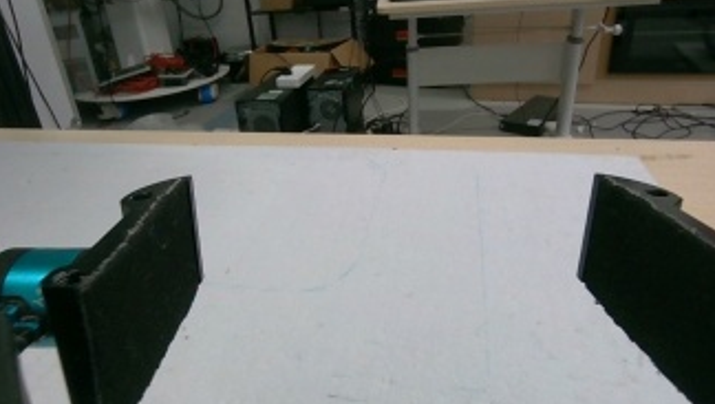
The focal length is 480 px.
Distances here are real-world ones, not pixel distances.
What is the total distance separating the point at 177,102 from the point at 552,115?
2.22m

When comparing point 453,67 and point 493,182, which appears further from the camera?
point 453,67

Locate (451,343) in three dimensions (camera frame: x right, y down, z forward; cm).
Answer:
(4.3, 6.6, 22.8)

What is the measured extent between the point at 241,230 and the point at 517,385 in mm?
197

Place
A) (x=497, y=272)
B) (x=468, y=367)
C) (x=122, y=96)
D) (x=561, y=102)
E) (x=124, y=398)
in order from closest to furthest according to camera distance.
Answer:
1. (x=124, y=398)
2. (x=468, y=367)
3. (x=497, y=272)
4. (x=561, y=102)
5. (x=122, y=96)

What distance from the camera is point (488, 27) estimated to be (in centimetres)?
247.0

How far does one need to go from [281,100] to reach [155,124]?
130.0 cm

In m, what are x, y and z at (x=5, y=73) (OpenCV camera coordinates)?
(-0.976, -0.355, 1.272)

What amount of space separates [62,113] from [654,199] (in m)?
2.65

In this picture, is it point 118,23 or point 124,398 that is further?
point 118,23

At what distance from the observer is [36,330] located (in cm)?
6.7

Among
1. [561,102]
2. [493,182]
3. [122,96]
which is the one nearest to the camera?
[493,182]

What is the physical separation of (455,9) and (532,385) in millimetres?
1333

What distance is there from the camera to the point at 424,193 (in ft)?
1.16

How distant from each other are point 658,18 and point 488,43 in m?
0.78

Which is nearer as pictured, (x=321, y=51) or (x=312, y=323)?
(x=312, y=323)

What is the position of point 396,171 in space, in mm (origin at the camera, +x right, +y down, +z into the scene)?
(31, -25, 389)

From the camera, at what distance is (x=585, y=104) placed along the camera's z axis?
2541mm

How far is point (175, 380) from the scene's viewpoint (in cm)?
21.6

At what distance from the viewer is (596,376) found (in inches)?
8.13

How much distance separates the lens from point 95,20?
2926 millimetres

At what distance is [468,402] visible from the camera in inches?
7.85

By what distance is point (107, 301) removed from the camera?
0.216 ft
